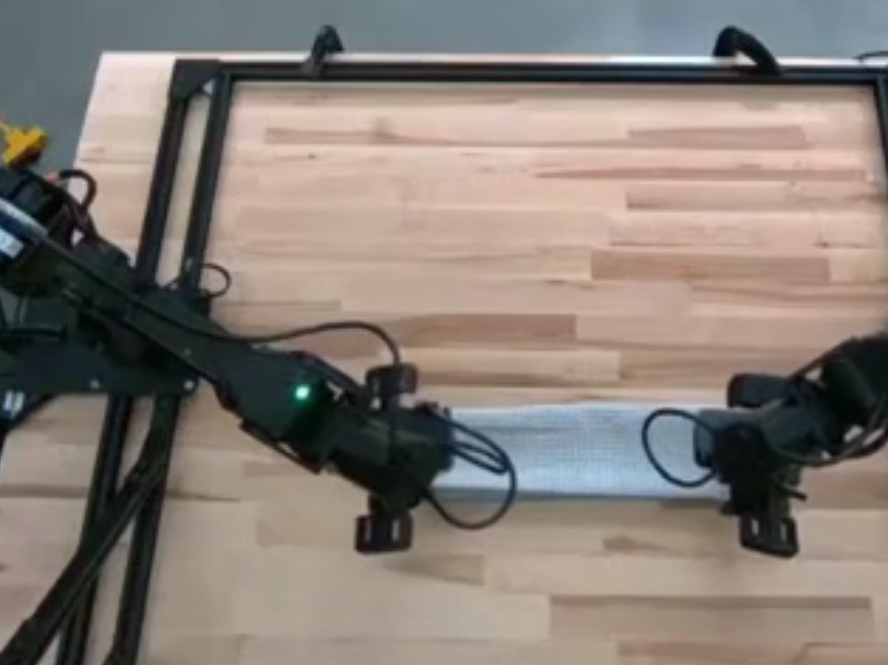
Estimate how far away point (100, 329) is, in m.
0.878
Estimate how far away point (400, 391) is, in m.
0.893
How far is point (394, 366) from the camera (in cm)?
91.1
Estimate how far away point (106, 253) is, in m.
0.661
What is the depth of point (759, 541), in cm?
83.0
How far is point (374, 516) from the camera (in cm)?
84.0
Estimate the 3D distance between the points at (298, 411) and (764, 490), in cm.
45.1
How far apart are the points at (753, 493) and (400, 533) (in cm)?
34.0
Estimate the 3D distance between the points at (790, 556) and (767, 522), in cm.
3.8
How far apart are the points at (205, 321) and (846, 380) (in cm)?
52.9
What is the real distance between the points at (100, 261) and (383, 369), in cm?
32.8
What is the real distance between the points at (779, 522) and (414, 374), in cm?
37.8
